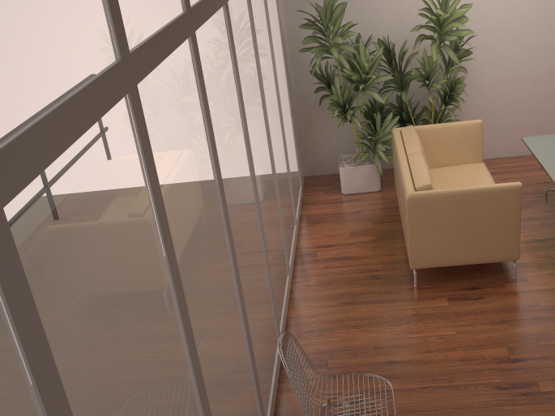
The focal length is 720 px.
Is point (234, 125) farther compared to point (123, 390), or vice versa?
point (234, 125)

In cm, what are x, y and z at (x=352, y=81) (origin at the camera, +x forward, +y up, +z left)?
(777, 135, -80)

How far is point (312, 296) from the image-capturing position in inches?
227

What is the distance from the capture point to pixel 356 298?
5646mm

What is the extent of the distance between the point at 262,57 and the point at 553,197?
3.29m

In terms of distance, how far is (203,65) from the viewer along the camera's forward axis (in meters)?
3.42

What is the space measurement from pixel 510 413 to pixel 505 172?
13.3 ft

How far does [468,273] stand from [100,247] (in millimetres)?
4395

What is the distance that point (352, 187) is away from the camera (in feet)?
25.2

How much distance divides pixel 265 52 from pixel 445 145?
215cm

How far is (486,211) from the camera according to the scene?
538cm

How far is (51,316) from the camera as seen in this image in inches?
61.5

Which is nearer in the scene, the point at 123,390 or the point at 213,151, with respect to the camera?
the point at 123,390

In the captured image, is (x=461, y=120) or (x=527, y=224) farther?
(x=461, y=120)

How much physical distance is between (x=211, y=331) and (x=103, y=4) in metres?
1.44

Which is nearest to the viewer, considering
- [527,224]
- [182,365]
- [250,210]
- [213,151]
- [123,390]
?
[123,390]

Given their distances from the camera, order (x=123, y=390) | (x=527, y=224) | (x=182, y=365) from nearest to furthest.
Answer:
(x=123, y=390)
(x=182, y=365)
(x=527, y=224)

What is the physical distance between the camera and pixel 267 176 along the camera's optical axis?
5.23 m

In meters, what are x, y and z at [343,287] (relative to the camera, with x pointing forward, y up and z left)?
(5.84, -0.66, -0.55)

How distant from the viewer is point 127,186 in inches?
85.0

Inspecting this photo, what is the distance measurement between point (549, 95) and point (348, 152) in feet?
7.47

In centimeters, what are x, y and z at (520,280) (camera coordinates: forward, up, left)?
(555, -57, -192)

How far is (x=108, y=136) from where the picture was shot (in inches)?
80.7
